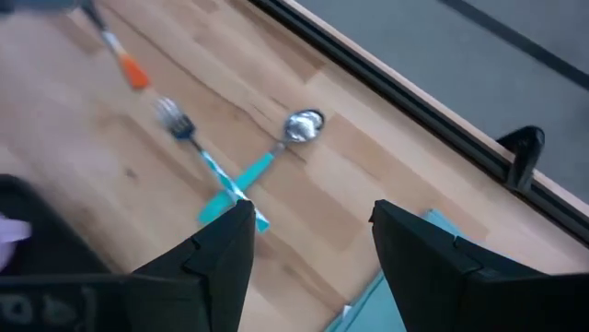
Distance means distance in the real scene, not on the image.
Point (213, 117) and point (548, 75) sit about 170.1 centimetres from each other.
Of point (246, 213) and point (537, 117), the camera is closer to point (246, 213).
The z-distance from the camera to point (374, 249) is 33.4 centimetres.
